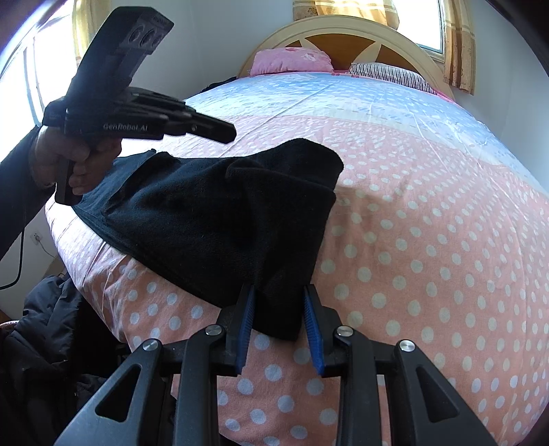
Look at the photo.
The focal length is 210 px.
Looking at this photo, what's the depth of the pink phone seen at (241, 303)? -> I can't spot any pink phone.
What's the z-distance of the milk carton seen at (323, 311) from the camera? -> This image doesn't seem to have a milk carton in it.
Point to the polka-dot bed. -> (428, 240)
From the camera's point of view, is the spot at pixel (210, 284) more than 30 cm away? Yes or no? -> No
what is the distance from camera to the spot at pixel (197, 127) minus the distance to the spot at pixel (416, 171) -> I'd say -5.1 cm.
